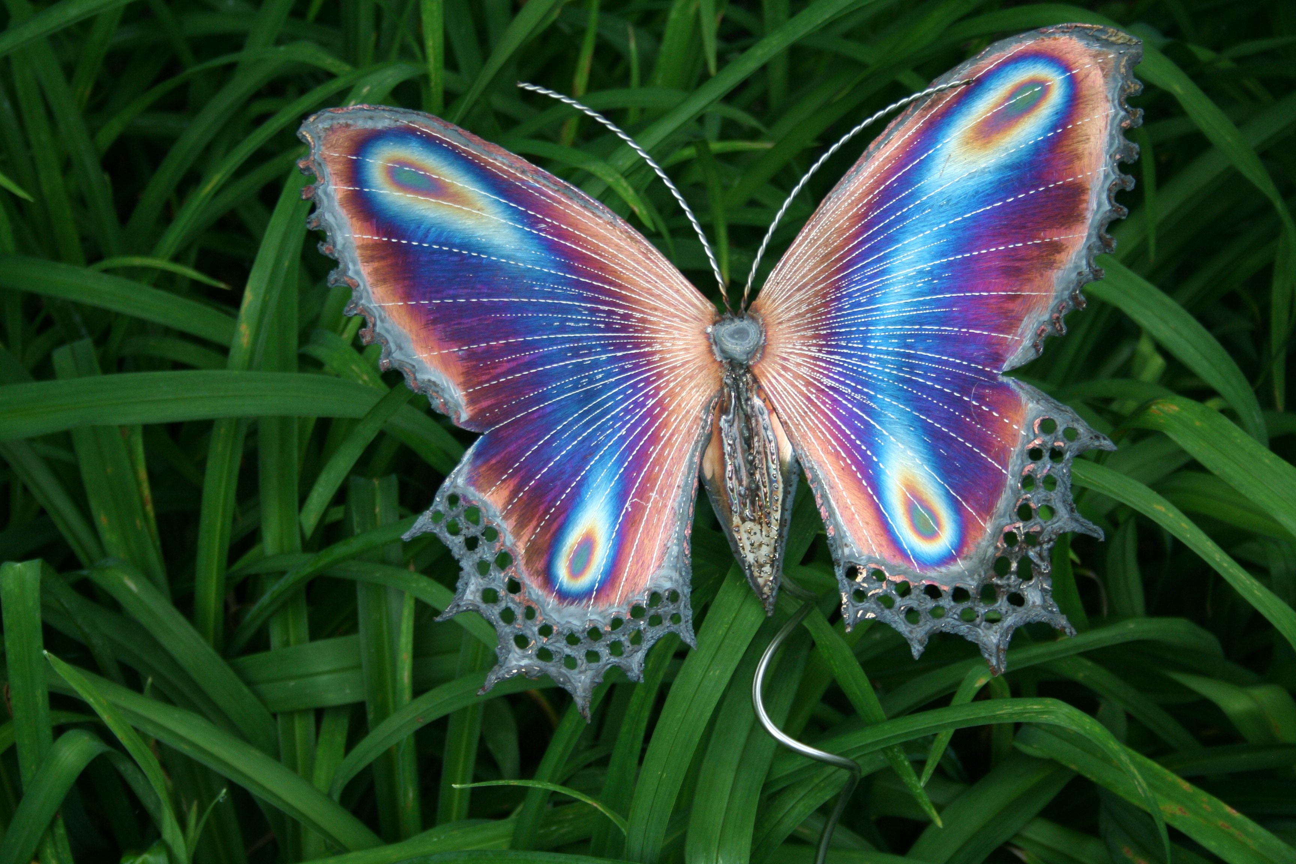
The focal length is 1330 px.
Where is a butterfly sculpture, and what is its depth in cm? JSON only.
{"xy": [748, 375], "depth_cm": 41.8}
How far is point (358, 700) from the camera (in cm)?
49.6
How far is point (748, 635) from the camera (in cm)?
43.0
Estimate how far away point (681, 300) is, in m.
0.424
